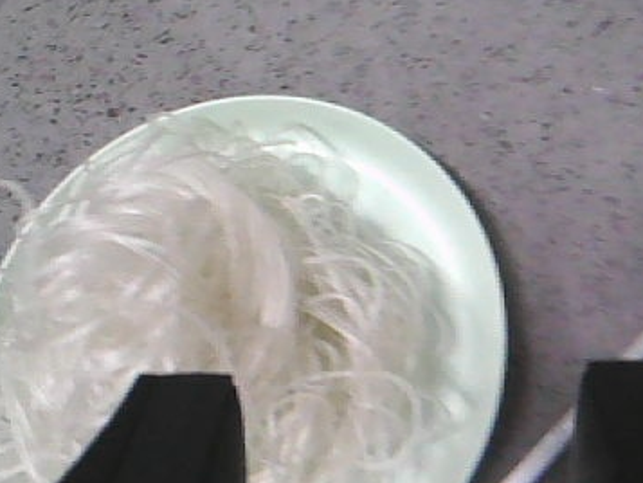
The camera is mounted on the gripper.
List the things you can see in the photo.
Plate, thin translucent noodle-like strands, speckled surface, thin pale rod, dark gripper fingers.
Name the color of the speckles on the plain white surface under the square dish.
The speckles are dark, but the surface is greyish-purple rather than white, and the dish is round, not square.
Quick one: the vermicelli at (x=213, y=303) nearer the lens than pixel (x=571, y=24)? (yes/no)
Yes
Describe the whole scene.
A round, pale green plate holding a tangled heap of thin, whitish translucent strands that look like noodles sits on a speckled greyish surface. Two dark gripper fingers show at the bottom edge of the view. A thin, pale rod-like object lies partly in view at the lower right.
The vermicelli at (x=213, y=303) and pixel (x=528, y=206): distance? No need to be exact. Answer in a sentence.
The actual distance between the vermicelli at (x=213, y=303) and pixel (x=528, y=206) is close to 5 inches.
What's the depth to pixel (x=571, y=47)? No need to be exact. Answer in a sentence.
The camera sees pixel (x=571, y=47) at a depth of 13 inches.
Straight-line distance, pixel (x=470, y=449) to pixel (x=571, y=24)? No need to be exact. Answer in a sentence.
Measured in 3D, the distance from pixel (x=470, y=449) to pixel (x=571, y=24) is 7 inches.
